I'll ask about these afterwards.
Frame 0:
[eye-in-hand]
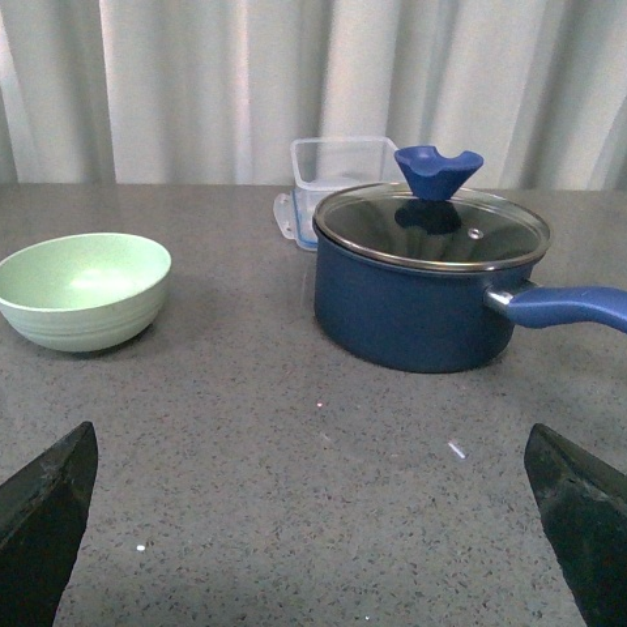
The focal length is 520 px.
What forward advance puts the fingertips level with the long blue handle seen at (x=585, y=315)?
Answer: Looks like 17.0 centimeters.
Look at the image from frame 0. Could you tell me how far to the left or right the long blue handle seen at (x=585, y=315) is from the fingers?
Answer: I'd say 17.0 centimeters to the right.
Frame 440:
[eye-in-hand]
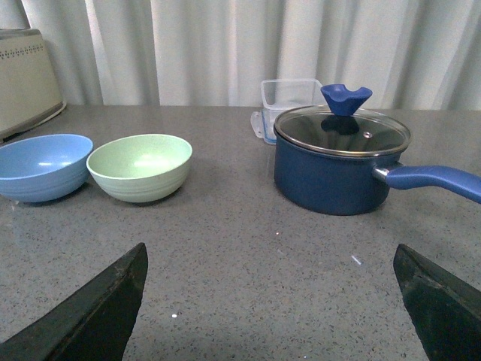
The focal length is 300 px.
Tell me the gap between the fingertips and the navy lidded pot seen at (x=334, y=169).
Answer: 25.6 centimeters.
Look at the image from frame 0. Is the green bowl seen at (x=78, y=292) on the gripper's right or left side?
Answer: Going by the photo, left.
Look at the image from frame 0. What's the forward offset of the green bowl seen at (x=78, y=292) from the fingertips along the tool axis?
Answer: 32.3 centimeters ahead.
